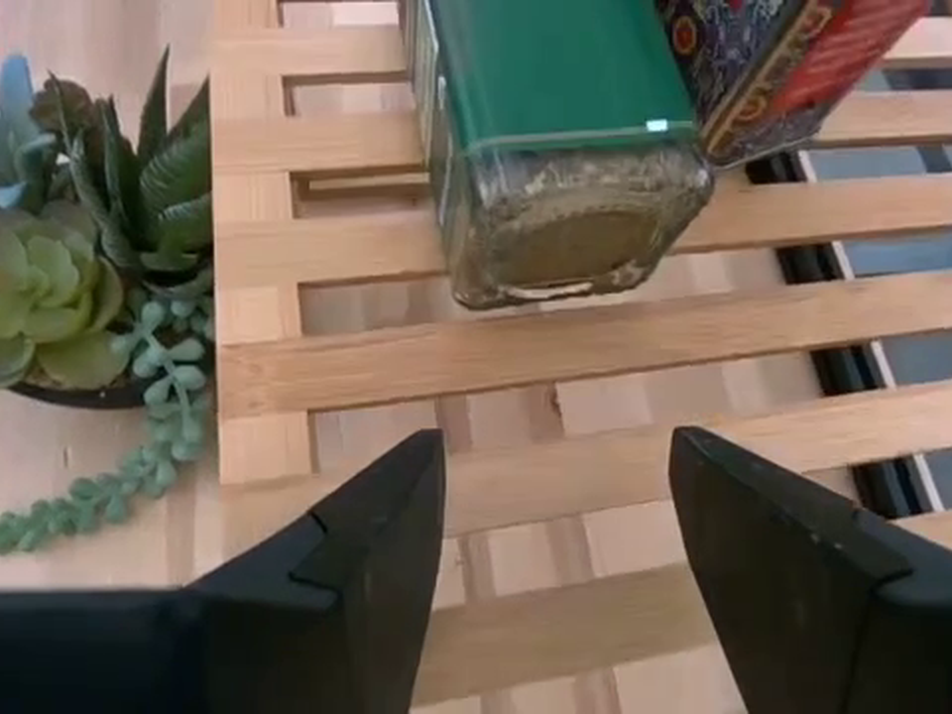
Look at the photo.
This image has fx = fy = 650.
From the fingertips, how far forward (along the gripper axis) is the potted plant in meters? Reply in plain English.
Roughly 0.104 metres ahead of the tips.
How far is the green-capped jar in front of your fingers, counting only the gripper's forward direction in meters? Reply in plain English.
0.007 metres in the pointing direction.
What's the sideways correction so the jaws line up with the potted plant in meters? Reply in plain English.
0.155 metres left, approximately.
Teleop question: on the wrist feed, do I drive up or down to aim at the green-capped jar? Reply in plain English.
Up in the wrist-cam view.
